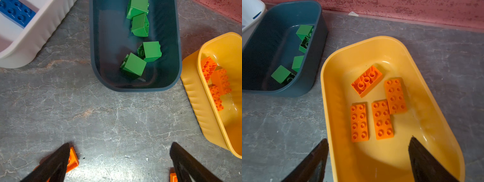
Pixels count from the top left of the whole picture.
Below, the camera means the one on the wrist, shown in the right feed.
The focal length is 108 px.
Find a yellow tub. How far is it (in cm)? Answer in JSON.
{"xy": [332, 76], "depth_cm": 21.9}
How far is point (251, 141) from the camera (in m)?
0.233
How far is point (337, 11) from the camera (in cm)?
38.5
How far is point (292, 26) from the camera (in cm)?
34.0
